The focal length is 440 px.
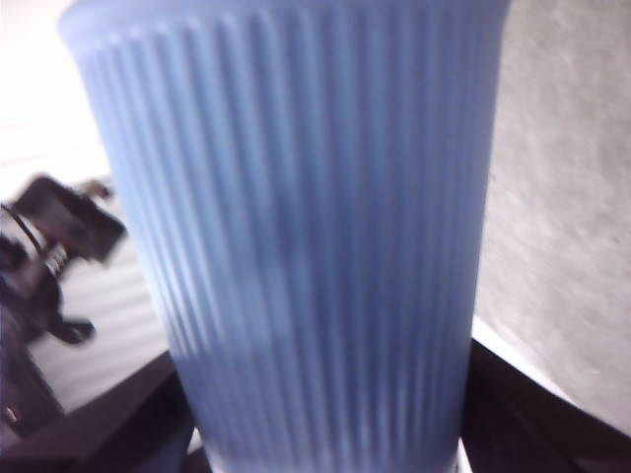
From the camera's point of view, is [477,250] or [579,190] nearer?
[477,250]

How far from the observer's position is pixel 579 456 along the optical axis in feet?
0.22

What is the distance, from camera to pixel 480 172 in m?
0.07

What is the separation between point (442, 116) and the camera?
6.3 centimetres

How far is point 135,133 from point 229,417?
52mm

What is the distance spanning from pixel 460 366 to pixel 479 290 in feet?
1.11

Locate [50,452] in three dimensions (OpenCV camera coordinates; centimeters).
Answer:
(-4.2, 3.4, 6.9)

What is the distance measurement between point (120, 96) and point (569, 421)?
8.9 centimetres

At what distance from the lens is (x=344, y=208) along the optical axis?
0.206 feet

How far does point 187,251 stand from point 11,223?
0.24 metres

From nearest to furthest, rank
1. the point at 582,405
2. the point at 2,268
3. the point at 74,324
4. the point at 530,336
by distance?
the point at 2,268 < the point at 74,324 < the point at 582,405 < the point at 530,336

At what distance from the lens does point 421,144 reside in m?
0.06

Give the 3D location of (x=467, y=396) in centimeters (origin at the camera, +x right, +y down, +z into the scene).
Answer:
(3.3, 3.7, 10.3)

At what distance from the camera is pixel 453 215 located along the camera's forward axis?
0.07 m

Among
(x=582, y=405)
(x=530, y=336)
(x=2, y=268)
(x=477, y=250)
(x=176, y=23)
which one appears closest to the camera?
(x=176, y=23)

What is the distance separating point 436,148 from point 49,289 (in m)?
0.27

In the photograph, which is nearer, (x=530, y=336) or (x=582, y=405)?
(x=582, y=405)

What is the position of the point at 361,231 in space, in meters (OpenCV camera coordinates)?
(0.005, -0.001, 0.065)

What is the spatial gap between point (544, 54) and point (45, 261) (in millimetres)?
310

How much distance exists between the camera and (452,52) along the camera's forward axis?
2.36 inches

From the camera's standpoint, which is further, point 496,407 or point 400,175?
point 496,407

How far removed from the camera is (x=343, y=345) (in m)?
0.07

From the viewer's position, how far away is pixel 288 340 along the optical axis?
0.233 ft
